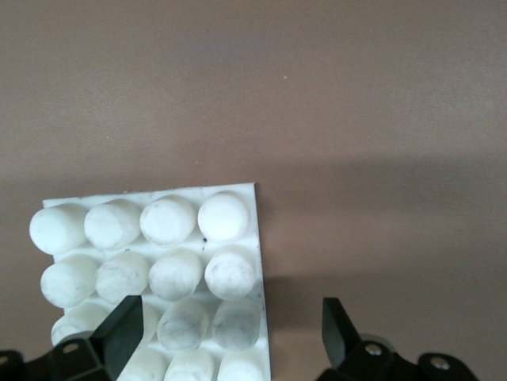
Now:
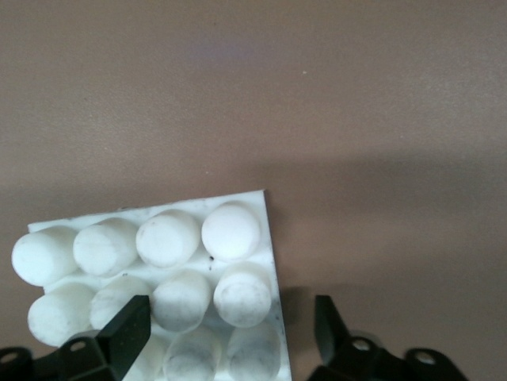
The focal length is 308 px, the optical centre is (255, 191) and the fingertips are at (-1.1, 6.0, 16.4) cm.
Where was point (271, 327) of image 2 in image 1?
[253, 302]
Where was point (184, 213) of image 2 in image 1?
[183, 199]
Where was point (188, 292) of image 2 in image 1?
[182, 267]
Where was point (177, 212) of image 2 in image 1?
[177, 197]
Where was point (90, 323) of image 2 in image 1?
[96, 289]
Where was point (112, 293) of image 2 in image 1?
[116, 264]
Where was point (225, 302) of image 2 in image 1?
[214, 277]
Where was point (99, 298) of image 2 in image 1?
[105, 268]
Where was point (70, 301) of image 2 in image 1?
[79, 269]
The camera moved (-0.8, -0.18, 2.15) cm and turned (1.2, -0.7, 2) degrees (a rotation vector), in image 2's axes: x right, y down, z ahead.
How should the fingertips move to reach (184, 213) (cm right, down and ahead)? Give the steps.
Match in image 1: (183, 199)
Lens distortion: small
Corrected for the turn = (183, 199) rotated by (-1.2, 0.7, -2) degrees = (187, 208)
Parallax in y = 208 - 213 = -5 px, too small to triangulate
Depth by eye: about 14.9 cm
Right of the camera = (x - centre x) * depth / focal length = (184 - 255) * 14.9 / 308 = -3.4 cm
Down from the camera = (y - centre y) * depth / focal length = (213 - 191) * 14.9 / 308 = 1.1 cm
Offset = (right, down, depth) - fingertips = (-3.4, 1.1, 14.9) - (-1.1, 6.0, 16.4) = (-2.3, -4.9, -1.5) cm
Between the fingers? no
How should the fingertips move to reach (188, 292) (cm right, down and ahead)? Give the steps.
Match in image 1: (182, 267)
Lens distortion: small
Corrected for the turn = (182, 267) rotated by (-1.2, 0.7, -2) degrees = (188, 276)
Parallax in y = 276 - 292 = -16 px
Pixels from centre = 276 - 191 = 85 px
Depth = (focal length * move down - pixels from centre * move ahead) / parallax = (308 * (-0.18) - 85 * 2.15) / (-16) = (-55.44 - 182.75) / (-16) = -238.19 / (-16) = 14.9 cm
Right of the camera = (x - centre x) * depth / focal length = (188 - 255) * 14.9 / 308 = -3.2 cm
Down from the camera = (y - centre y) * depth / focal length = (292 - 191) * 14.9 / 308 = 4.9 cm
Offset = (right, down, depth) - fingertips = (-3.2, 4.9, 14.9) - (-1.1, 6.0, 16.4) = (-2.1, -1.1, -1.5) cm
Between the fingers? maybe
